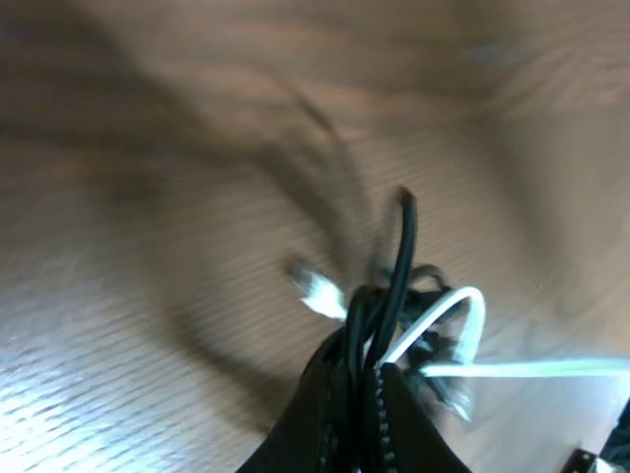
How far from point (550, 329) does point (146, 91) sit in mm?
400

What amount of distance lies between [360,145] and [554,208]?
261 millimetres

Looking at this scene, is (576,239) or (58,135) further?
(576,239)

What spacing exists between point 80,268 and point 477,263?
0.245m

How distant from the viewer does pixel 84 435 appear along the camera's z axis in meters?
0.145

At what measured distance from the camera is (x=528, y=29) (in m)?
0.325

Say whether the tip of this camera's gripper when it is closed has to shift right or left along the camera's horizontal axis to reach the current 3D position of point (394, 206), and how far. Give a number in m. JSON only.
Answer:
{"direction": "right", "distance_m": 0.036}

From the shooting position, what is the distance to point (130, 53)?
14.6 centimetres

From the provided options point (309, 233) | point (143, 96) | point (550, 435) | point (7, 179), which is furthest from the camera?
point (550, 435)

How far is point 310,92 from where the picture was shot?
19.3 centimetres

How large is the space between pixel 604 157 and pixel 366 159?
1.330 feet

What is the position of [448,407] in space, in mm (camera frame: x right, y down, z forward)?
(92, 118, 283)

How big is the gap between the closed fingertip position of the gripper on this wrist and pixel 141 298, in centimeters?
9.1

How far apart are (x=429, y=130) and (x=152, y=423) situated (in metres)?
0.205

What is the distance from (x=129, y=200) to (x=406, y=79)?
16.0 cm

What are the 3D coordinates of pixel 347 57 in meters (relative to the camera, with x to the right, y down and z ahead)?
(0.016, -0.087, 0.206)

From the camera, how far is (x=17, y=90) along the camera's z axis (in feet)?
0.423

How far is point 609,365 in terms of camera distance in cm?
53.8

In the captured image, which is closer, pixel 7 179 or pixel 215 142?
pixel 7 179

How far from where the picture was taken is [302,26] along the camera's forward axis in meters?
0.189

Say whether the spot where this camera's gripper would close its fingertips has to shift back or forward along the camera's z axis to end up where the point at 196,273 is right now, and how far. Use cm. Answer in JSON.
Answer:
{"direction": "forward", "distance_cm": 7.0}

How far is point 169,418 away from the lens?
162mm

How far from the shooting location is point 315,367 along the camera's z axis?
0.292 ft

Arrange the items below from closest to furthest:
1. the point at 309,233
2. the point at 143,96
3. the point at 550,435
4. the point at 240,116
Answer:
the point at 143,96 < the point at 240,116 < the point at 309,233 < the point at 550,435

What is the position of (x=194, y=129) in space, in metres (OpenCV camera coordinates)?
(-0.043, -0.039, 0.162)

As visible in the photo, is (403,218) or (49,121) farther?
(403,218)

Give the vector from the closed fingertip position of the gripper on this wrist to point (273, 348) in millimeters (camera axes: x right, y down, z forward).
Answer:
(-26, 15, 95)
